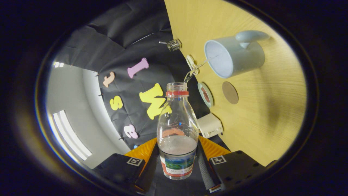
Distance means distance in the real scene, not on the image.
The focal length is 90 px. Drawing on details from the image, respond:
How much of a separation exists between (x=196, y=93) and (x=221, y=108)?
32.6 cm

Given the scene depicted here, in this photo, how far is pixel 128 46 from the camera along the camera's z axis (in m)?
0.790

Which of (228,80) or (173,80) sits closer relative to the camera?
(228,80)

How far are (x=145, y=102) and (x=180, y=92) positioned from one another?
2.895 ft

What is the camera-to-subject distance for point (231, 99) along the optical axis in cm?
32.7

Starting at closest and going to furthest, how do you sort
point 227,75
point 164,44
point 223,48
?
1. point 223,48
2. point 227,75
3. point 164,44

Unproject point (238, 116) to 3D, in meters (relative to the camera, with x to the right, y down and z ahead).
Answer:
(0.274, 0.073, 0.316)

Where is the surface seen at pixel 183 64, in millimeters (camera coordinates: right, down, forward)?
(62, -400, 770)

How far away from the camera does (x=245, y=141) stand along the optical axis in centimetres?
29.8

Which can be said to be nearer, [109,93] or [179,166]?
[179,166]

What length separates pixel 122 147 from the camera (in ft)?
3.865

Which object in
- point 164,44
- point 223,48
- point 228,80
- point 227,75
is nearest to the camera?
point 223,48

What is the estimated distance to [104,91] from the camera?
3.290ft

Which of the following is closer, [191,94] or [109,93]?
[191,94]

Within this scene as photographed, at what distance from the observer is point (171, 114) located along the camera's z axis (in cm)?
10.0

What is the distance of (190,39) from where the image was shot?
356mm

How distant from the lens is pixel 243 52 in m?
0.079

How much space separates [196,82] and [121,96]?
34.65 inches

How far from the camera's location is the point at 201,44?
0.987 feet

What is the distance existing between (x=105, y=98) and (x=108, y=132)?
0.731m

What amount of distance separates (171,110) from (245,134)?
15.85 inches

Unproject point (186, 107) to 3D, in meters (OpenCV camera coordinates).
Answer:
(0.011, 0.007, 0.103)

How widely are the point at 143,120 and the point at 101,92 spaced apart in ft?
2.925
